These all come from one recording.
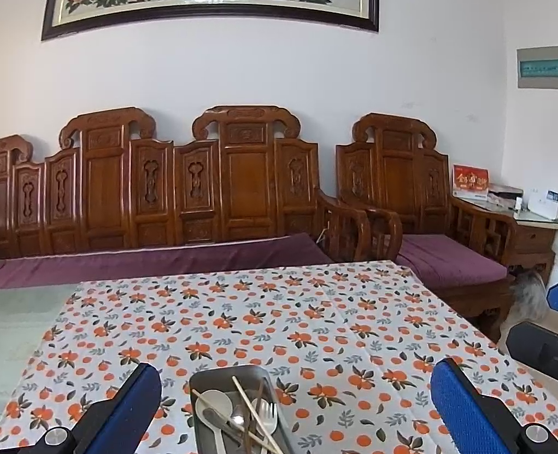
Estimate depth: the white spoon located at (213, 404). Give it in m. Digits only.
0.442
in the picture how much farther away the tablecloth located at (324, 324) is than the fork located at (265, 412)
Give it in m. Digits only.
0.271
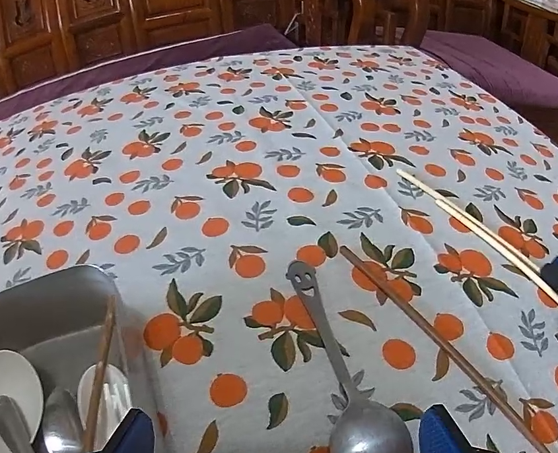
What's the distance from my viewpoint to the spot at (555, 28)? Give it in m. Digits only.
1.010
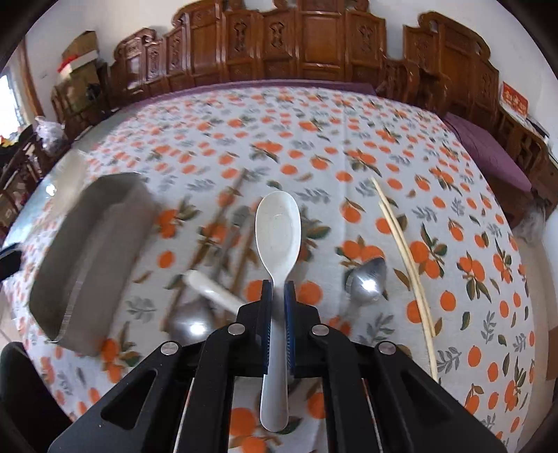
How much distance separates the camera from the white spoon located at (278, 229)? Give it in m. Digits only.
0.155
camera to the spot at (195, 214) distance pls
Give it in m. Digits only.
0.229
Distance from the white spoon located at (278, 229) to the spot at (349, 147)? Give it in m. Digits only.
0.216
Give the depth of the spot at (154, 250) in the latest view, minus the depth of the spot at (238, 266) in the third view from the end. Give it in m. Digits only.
-1.112
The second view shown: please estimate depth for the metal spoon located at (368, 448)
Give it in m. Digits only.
0.169
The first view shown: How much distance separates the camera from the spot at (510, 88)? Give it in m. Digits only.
1.786
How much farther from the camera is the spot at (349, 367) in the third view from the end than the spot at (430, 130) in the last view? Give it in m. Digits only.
0.215
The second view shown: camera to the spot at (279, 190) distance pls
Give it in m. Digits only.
0.345
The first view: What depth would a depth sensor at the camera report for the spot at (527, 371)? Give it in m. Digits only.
0.498
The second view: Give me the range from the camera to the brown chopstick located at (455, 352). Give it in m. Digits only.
0.220
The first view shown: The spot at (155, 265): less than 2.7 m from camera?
Yes
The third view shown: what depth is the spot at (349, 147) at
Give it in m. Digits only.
0.293
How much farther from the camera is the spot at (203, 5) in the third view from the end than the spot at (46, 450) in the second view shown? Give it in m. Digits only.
1.240
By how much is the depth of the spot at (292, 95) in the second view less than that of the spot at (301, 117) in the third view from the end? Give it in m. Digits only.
1.171
